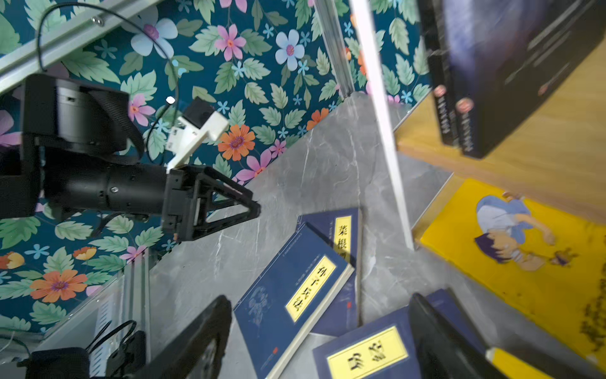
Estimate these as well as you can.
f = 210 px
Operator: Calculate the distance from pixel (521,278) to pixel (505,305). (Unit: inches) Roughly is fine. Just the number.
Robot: 2
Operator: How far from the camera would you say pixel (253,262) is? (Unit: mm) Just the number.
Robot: 423
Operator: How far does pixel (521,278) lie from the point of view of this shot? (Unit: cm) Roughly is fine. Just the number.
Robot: 22
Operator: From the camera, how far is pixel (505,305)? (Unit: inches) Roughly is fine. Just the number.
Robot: 10
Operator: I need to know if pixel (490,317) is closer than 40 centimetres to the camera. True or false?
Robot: true
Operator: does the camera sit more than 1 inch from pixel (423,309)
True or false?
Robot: true
